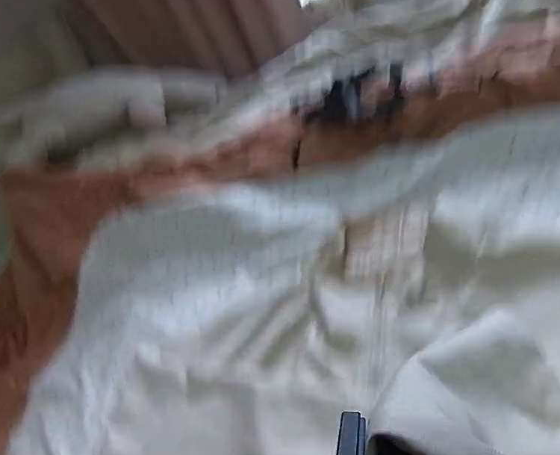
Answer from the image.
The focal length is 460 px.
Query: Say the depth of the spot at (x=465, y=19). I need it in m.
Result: 0.821 meters
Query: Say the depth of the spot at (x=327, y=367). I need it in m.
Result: 0.389 meters
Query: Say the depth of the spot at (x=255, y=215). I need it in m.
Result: 0.617 meters
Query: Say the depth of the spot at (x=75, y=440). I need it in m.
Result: 0.483 meters
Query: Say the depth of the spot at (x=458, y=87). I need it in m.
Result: 0.538 meters
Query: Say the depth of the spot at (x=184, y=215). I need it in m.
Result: 0.682 meters
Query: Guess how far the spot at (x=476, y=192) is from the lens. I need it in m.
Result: 0.471 meters
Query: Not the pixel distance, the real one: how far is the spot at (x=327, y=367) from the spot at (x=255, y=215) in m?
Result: 0.277 meters
